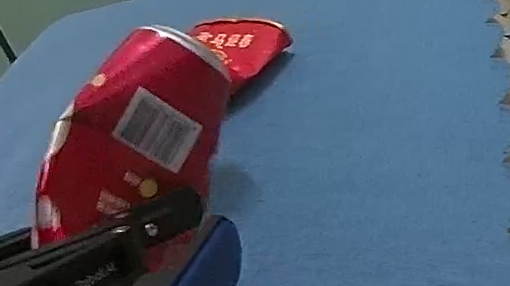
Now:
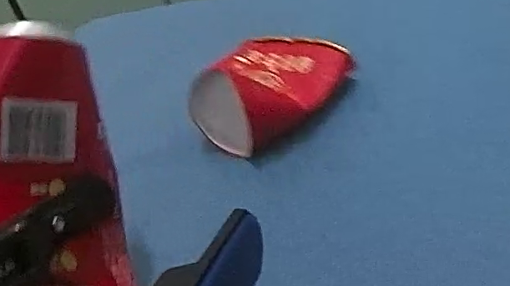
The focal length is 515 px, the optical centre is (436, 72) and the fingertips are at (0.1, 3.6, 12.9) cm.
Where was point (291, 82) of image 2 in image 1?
[233, 57]
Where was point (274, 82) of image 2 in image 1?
[216, 57]
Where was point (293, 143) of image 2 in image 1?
[232, 113]
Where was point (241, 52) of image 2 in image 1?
[191, 34]
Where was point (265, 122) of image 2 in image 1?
[206, 95]
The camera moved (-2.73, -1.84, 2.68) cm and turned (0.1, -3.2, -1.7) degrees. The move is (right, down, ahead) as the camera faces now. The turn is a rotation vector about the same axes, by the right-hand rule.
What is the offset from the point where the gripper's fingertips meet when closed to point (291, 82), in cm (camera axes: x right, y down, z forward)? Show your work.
Same point in image 1: (233, 57)
Lens distortion: too large to triangulate
Depth ≈ 28.5 cm
Right of the camera ≈ -8.3 cm
Down from the camera ≈ 0.6 cm
From the fingertips = (right, down, depth) - fingertips = (-8.3, 0.6, 28.5) - (0.1, 3.6, 12.9) = (-8.4, -3.0, 15.6) cm
Would closing now pinch that exact spot? no
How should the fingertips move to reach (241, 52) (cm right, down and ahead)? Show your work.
Same point in image 1: (191, 34)
Lens distortion: too large to triangulate
Depth ≈ 31.5 cm
Right of the camera ≈ -12.6 cm
Down from the camera ≈ -1.3 cm
From the fingertips = (right, down, depth) - fingertips = (-12.6, -1.3, 31.5) - (0.1, 3.6, 12.9) = (-12.7, -4.9, 18.6) cm
Would closing now pinch that exact spot? no
